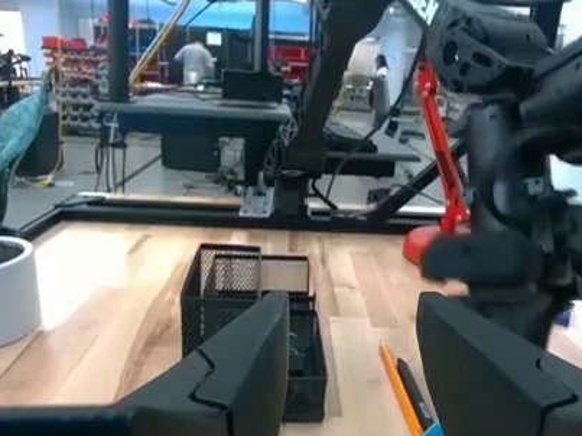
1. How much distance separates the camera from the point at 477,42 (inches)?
It's 12.0 in away.
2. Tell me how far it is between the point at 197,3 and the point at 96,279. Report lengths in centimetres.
I get 102.1 cm.
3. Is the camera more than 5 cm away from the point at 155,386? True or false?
true
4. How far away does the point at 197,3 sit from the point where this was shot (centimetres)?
Looks like 132.2 cm.
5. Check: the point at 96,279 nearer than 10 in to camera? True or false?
false
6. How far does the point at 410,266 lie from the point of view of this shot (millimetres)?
It's about 622 mm away.
